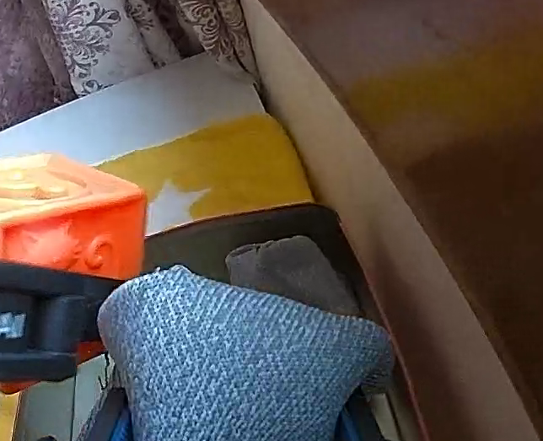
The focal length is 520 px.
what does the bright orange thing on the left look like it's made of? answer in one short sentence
it looks like it's made of plastic.
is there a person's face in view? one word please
no
Please report the distance between the lens and the grey knitted sock seen at (235, 408). Give it in meters. Roughly is fine.
~0.10 meters
What's the camera depth reading for the point at (167, 432), in meters? Roughly is fine.
~0.09 meters
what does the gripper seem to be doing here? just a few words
handling a piece of knitted fabric
